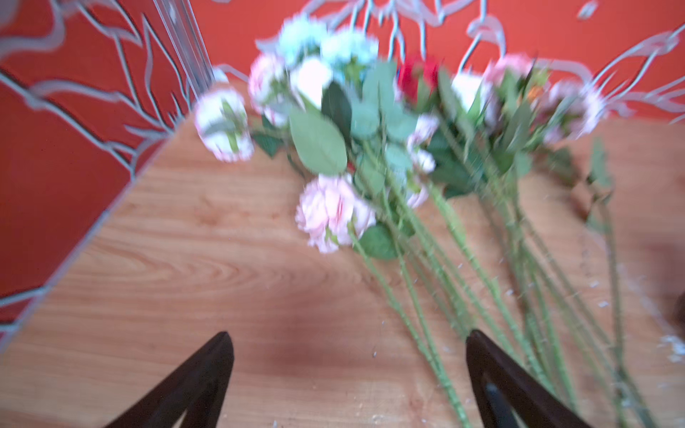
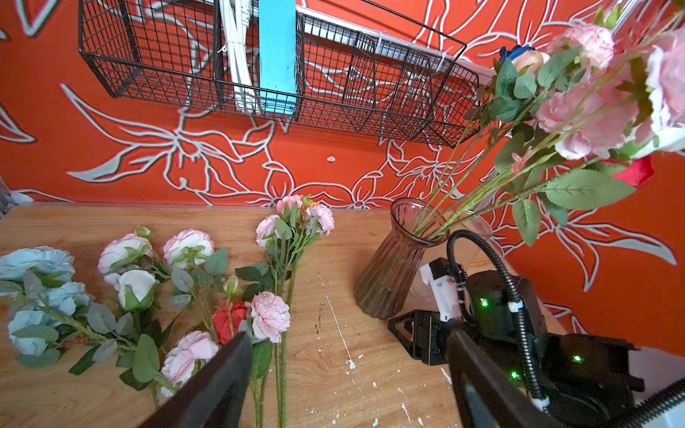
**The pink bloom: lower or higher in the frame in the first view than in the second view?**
higher

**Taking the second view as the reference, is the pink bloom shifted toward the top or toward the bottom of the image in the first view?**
toward the top

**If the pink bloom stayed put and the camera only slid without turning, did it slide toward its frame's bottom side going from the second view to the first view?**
yes

